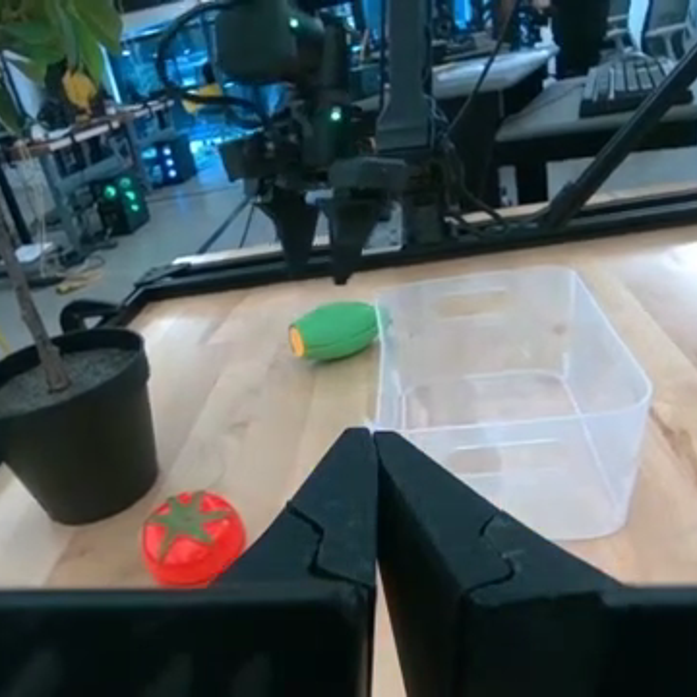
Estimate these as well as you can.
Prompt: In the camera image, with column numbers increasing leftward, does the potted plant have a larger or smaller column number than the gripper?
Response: Larger

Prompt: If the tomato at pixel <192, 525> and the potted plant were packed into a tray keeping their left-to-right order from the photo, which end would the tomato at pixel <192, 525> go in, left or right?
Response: Right

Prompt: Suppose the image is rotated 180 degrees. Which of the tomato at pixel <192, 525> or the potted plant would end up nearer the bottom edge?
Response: The potted plant

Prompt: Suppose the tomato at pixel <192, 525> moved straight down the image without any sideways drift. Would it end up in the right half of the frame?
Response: No

